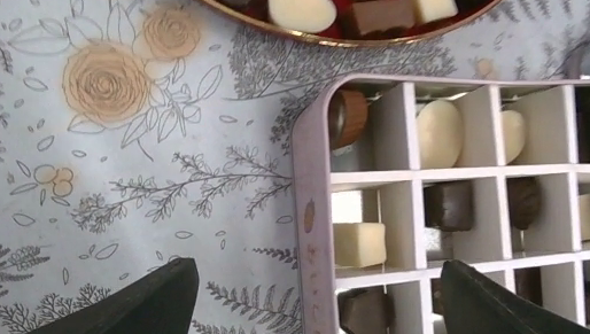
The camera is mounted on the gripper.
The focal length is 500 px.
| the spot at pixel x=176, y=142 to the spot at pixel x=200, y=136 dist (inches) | 0.5 |
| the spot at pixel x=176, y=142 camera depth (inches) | 9.8 |
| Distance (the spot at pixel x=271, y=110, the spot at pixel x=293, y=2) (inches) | 2.1 |
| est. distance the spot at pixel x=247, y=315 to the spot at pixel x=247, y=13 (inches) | 5.9 |
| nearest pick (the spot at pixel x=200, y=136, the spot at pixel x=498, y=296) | spot at pixel x=498, y=296 |
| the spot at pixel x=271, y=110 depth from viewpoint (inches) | 10.3 |
